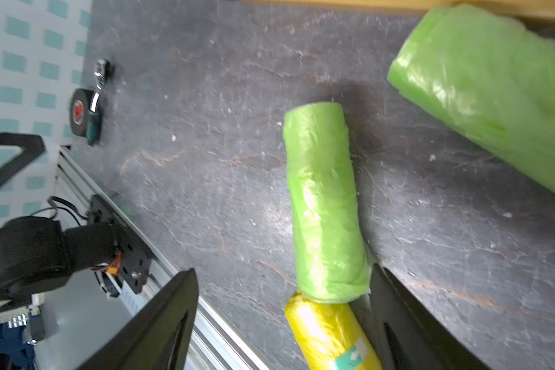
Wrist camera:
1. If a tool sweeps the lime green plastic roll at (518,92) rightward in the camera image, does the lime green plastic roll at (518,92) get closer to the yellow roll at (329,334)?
No.
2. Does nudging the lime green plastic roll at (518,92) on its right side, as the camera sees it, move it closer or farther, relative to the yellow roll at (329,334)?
Closer.
